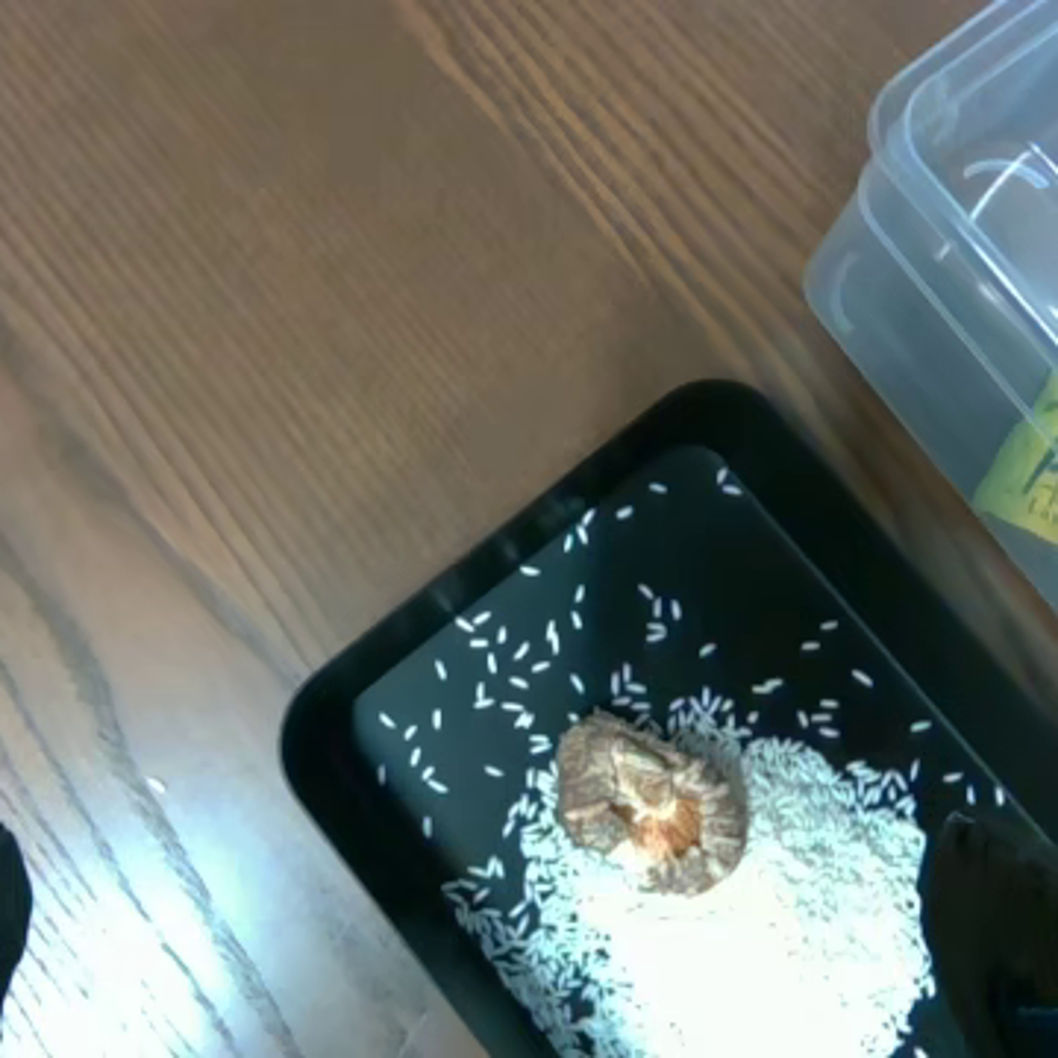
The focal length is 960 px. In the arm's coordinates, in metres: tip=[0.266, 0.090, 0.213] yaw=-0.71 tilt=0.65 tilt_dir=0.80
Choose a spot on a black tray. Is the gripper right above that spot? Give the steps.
Black tray: at (753, 545)
Going straight down, the gripper lands at: (441, 760)
Error right in the image ≈ 0.106 m
Error up in the image ≈ 0.074 m
Image right, in the arm's axes = (cos(yaw), sin(yaw)) = (cos(-0.71), sin(-0.71)) = (0.758, -0.652)
Image up, in the arm's axes = (-sin(yaw), cos(yaw)) = (0.652, 0.758)
Move = error right · image right + error up · image up = 0.106 · (0.758, -0.652) + 0.074 · (0.652, 0.758) = (0.129, -0.013) m
Target = tip + move = (0.266, 0.090) + (0.129, -0.013) = (0.395, 0.077) m
Distance to move = √(0.129² + (-0.013)²) = 0.130 m
Lined up (within 0.02 m)? 0.130 ≥ 0.02, so no
